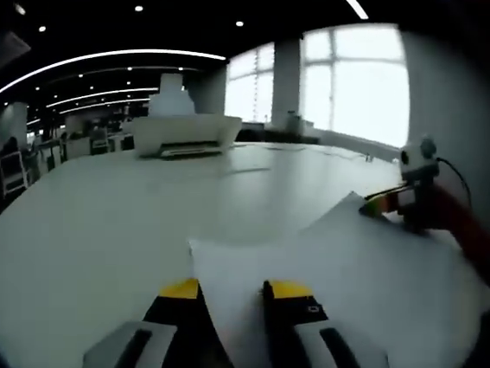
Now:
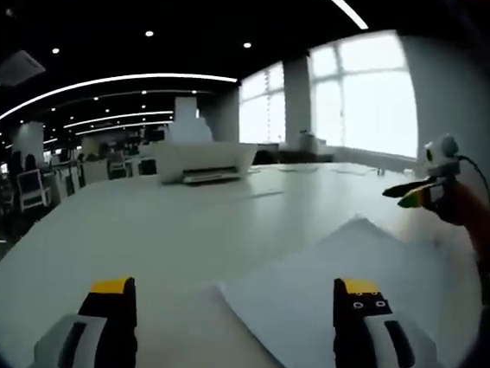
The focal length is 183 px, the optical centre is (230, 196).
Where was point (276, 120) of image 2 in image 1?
[262, 100]
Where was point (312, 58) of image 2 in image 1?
[305, 41]
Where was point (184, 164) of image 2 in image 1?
[163, 138]
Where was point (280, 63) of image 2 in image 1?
[271, 44]
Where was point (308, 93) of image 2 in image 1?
[299, 75]
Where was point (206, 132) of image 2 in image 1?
[188, 105]
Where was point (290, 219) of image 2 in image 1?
[275, 196]
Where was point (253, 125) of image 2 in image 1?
[239, 103]
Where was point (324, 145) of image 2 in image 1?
[311, 128]
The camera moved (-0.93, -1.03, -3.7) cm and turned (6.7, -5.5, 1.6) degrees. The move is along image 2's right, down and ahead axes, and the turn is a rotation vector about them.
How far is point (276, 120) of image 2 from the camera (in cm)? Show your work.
Same point in image 1: (262, 100)
Lens distortion: too large to triangulate
Depth ≈ 349.5 cm
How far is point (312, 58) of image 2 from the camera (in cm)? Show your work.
Same point in image 1: (305, 41)
Lens distortion: too large to triangulate
Depth ≈ 224.6 cm
